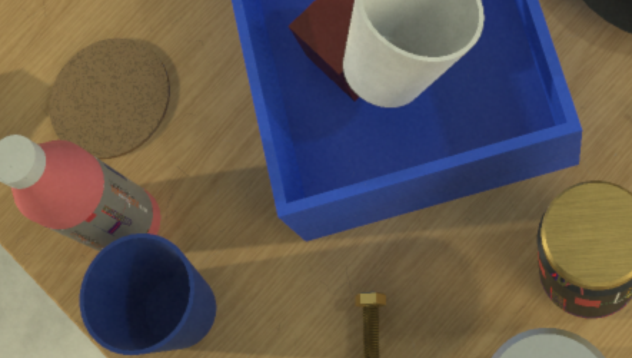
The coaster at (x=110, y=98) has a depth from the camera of 75.3 cm.
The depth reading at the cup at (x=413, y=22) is 63.6 cm.
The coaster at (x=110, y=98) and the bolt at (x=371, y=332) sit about 28.1 cm from each other.
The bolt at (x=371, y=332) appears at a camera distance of 64.5 cm.
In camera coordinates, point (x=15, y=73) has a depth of 78.5 cm.
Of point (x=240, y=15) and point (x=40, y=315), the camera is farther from point (x=40, y=315).
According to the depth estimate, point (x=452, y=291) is 65.3 cm from the camera.
